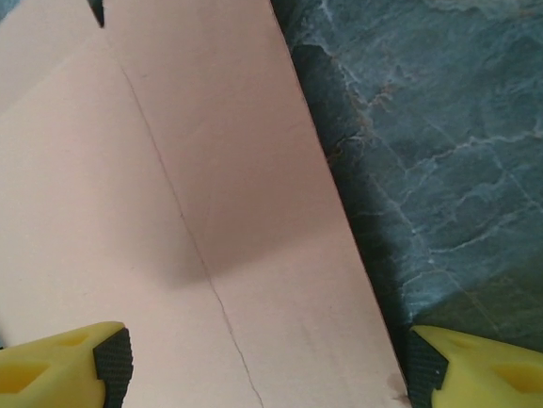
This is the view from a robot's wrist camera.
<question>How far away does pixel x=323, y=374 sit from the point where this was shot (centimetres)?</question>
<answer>10.8 centimetres</answer>
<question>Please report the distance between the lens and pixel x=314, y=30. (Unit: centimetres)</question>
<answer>8.3 centimetres</answer>
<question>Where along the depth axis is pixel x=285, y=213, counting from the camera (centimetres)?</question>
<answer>9.9 centimetres</answer>
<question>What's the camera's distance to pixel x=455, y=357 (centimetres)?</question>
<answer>7.1 centimetres</answer>
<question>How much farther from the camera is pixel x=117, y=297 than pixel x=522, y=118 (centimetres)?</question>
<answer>9.0 centimetres</answer>
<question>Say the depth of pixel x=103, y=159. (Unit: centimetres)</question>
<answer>13.6 centimetres</answer>
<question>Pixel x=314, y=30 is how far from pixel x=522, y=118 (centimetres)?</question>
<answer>4.6 centimetres</answer>
